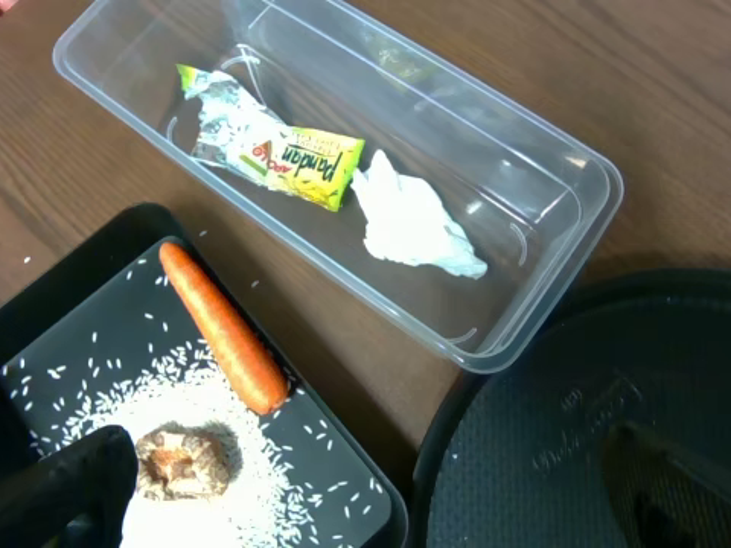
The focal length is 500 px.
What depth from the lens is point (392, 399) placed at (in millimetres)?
319

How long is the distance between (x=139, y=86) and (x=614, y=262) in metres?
0.359

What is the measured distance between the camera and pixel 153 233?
348 mm

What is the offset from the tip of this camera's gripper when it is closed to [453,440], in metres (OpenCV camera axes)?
(0.054, 0.068, 0.207)

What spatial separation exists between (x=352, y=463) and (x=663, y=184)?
0.934 feet

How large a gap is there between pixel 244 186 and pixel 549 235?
218 millimetres

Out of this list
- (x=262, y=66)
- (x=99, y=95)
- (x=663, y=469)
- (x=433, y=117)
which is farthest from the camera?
(x=262, y=66)

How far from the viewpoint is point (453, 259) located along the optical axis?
309mm

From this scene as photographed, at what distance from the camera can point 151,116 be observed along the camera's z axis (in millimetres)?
380

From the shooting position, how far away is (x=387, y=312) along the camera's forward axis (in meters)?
0.303

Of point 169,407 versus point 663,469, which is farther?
point 169,407

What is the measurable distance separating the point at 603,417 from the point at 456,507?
0.107m

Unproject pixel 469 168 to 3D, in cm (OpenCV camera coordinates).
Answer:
(7.4, -7.5, 35.1)

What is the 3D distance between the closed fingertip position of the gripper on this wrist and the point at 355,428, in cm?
23.0

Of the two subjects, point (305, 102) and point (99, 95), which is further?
point (305, 102)

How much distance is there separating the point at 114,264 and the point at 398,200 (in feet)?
0.665

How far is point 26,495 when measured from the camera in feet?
0.219

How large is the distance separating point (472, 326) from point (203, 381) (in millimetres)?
181

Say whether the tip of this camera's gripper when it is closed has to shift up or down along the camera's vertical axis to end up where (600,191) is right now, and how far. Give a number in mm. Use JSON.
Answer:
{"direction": "up", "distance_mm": 76}

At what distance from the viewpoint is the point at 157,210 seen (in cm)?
33.3

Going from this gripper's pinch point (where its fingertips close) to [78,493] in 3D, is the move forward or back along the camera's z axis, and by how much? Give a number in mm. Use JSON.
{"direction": "back", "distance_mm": 18}

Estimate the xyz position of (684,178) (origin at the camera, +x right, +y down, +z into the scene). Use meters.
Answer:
(0.224, -0.067, 0.344)

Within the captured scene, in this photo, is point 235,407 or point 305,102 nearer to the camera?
point 235,407

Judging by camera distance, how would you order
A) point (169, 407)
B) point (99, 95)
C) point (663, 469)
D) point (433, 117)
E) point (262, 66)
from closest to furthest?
1. point (663, 469)
2. point (99, 95)
3. point (169, 407)
4. point (433, 117)
5. point (262, 66)

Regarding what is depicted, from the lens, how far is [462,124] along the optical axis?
350mm

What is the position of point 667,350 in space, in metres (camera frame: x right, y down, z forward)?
(0.191, 0.049, 0.310)

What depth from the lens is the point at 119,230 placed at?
1.092 feet
